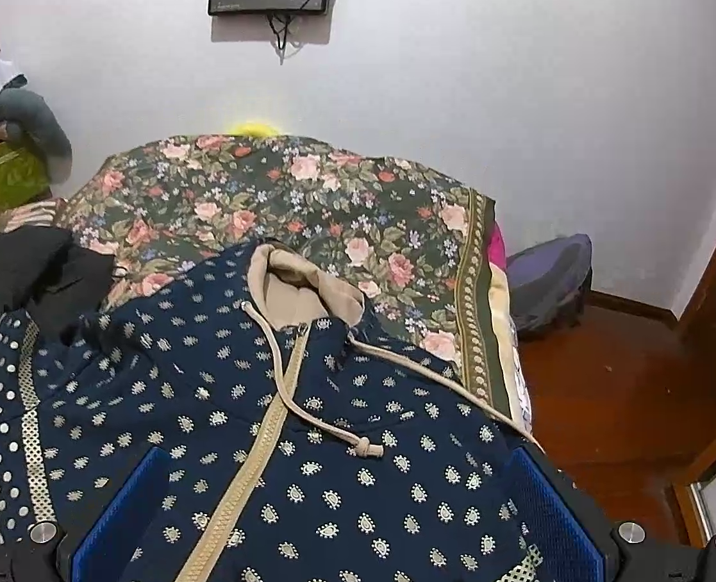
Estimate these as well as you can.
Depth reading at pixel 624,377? 125.1 cm
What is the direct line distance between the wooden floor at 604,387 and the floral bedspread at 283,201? 125.2 cm
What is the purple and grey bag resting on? The purple and grey bag is resting on the floor, next to the bed.
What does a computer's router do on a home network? Directs data between devices and the internet
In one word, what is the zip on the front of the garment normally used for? Fastening
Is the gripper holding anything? No, the gripper doesn't appear to be holding anything, though it is right above the clothing.
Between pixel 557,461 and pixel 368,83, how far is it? 130.9 cm
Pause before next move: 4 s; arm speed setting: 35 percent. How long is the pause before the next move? The pause before the next move is 4 s.
